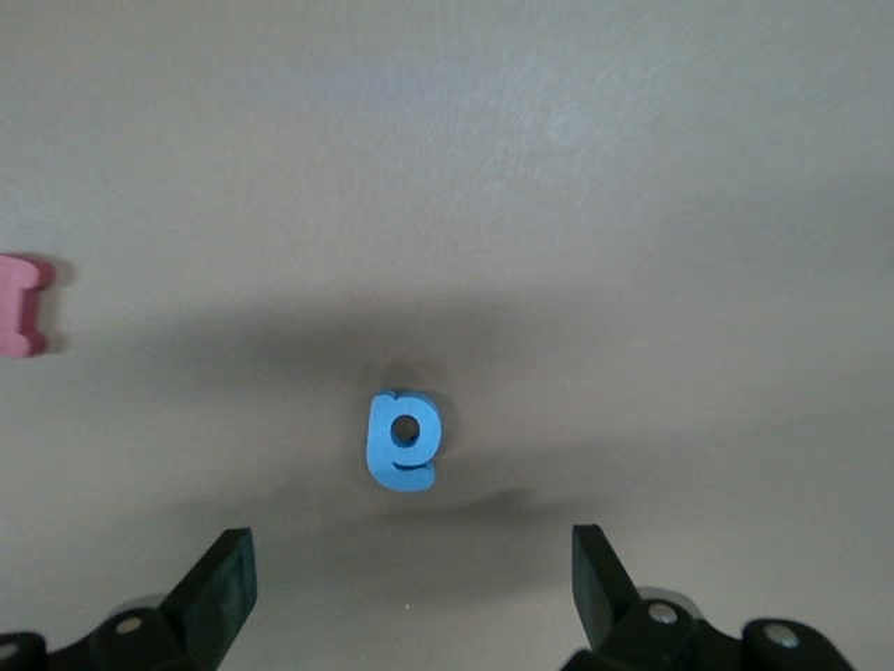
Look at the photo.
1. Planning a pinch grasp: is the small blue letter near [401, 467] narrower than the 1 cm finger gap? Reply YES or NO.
NO
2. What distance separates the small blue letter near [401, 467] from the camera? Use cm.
18.1
